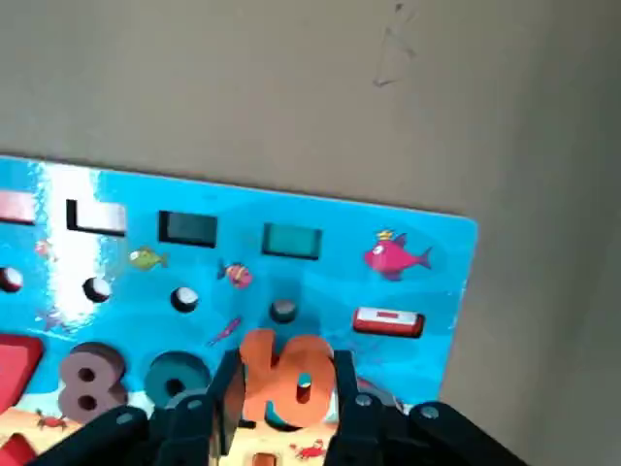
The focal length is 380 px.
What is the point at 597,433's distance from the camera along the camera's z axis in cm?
20.1

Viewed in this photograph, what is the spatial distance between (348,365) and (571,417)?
151 millimetres

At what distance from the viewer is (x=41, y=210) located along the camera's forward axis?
0.17 meters

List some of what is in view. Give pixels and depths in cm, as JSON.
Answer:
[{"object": "board", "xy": [244, 263], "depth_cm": 17.3}]

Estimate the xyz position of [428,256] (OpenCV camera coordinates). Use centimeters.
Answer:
(5.4, 1.0, 17.3)

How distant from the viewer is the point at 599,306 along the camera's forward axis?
0.600 ft

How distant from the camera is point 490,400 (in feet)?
0.64

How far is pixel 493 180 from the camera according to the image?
0.550ft

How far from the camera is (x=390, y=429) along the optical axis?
9.7 cm

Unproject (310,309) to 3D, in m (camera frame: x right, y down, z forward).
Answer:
(-0.001, 0.035, 0.178)

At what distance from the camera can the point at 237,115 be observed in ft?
0.52

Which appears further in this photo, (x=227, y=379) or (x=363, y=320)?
(x=363, y=320)

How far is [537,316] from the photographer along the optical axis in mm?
184

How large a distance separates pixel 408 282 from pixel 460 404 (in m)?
0.08

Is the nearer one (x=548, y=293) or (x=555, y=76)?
(x=555, y=76)

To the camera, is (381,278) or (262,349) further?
(381,278)

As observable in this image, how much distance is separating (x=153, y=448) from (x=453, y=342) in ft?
0.48

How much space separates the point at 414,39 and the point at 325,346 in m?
0.13
